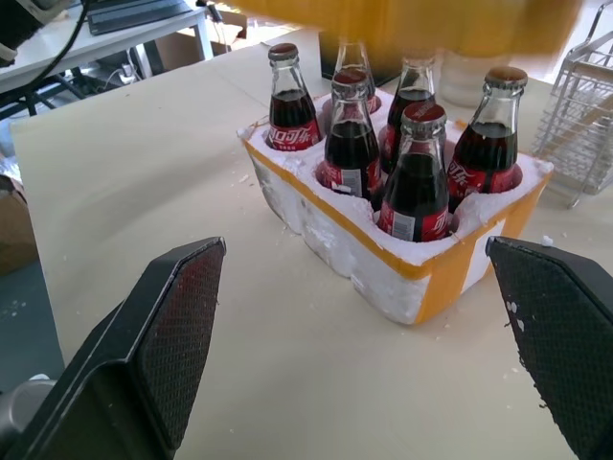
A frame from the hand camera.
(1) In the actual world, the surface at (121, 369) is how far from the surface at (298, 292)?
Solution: Approximately 12.6 inches
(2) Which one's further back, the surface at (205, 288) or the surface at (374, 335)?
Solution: The surface at (374, 335)
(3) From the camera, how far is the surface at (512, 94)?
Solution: Approximately 10.3 inches
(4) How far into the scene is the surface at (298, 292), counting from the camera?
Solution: Approximately 14.7 inches
